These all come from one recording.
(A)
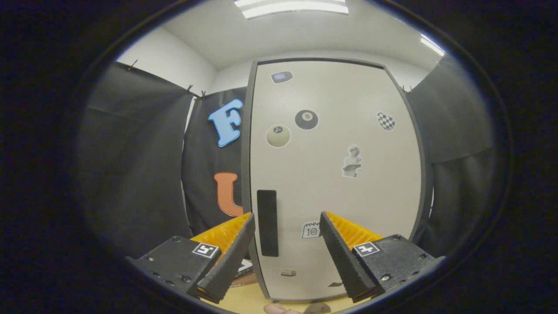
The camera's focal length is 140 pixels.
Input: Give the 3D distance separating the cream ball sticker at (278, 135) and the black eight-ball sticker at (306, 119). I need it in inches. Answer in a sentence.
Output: That's roughly 2.4 in.
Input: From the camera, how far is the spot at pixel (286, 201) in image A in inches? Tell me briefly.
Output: 8.9 in or so.
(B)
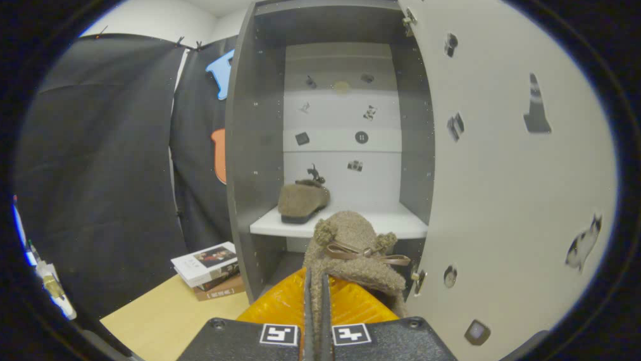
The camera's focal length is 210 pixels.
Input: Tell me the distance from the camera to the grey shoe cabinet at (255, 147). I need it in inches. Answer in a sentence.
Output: Its depth is about 16.6 in.
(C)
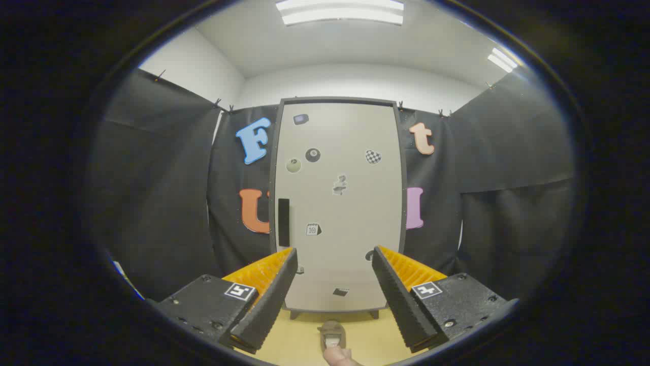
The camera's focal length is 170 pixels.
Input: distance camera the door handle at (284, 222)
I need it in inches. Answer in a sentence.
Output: The camera is 16.1 in from the door handle at (284, 222).
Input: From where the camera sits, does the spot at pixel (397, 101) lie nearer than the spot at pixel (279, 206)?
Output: nope
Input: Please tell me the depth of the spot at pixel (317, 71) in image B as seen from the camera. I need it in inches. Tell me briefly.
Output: About 22.8 in.
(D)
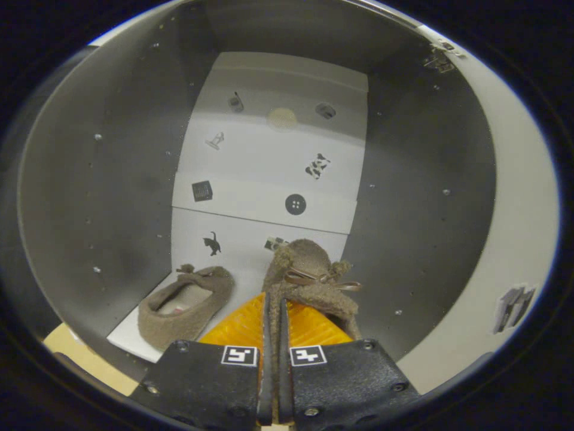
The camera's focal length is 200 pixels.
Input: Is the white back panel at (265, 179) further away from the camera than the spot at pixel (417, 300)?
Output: yep
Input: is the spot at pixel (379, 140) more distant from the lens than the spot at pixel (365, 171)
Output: nope
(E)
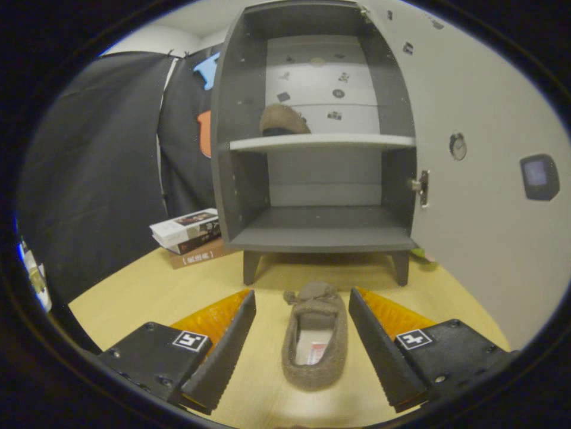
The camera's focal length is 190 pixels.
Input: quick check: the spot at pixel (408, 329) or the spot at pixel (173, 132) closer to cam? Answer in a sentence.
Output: The spot at pixel (408, 329) is the nearer one.
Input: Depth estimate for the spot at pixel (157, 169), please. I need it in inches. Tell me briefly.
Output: Looks like 32.3 in.
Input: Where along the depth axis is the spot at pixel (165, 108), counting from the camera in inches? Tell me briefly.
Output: About 28.7 in from the camera.
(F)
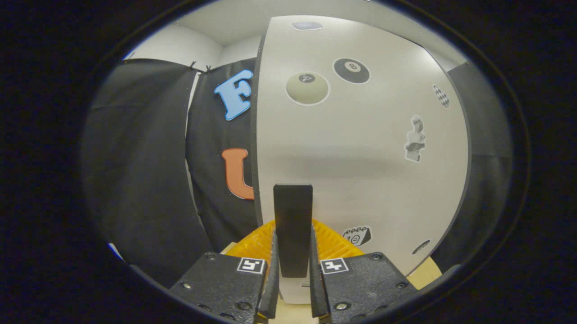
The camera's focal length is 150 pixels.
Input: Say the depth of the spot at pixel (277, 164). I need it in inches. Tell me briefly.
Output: Maybe 5.5 in.
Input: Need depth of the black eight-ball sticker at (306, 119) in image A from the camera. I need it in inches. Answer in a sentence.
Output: It's 9.5 in away.
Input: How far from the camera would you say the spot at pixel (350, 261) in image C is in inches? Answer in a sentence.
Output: The camera is 16.1 in from the spot at pixel (350, 261) in image C.
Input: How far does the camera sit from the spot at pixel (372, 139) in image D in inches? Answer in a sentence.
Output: That's 12.8 in.
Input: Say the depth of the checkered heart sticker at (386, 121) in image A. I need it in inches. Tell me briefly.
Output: 8.6 in from the camera.
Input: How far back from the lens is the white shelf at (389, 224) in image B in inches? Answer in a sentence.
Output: It's roughly 16.3 in from the lens.
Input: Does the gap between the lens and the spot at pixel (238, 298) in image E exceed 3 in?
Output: yep
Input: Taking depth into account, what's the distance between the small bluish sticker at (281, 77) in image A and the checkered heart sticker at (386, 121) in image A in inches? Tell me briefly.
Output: Around 9.6 in.
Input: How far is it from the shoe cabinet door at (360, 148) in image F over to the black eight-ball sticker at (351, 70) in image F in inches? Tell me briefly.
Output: Close to 4.1 in.
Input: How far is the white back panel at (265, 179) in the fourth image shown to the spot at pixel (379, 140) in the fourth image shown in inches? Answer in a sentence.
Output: It's about 8.8 in.
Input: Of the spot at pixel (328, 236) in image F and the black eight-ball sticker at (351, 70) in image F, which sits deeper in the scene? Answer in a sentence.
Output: The black eight-ball sticker at (351, 70) in image F, it's more distant.
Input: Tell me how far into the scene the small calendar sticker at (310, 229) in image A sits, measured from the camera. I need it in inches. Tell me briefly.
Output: Roughly 8.4 in from the viewpoint.
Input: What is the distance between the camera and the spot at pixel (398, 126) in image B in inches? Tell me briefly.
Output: Roughly 22.1 in from the viewpoint.
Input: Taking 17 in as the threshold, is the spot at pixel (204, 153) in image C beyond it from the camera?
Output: yep
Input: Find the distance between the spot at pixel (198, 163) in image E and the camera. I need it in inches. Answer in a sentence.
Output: It's roughly 31.8 in from the lens.
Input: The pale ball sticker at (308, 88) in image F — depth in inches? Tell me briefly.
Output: Depth: 5.1 in.
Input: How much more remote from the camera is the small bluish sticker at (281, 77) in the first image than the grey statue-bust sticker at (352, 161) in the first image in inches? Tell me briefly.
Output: Something like 1.7 in.
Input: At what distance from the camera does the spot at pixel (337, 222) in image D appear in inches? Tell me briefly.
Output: Close to 14.4 in.
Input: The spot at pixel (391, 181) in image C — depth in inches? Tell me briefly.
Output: Roughly 16.8 in from the viewpoint.
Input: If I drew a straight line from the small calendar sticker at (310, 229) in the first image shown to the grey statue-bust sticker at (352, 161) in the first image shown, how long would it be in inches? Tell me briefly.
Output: About 5.9 in apart.
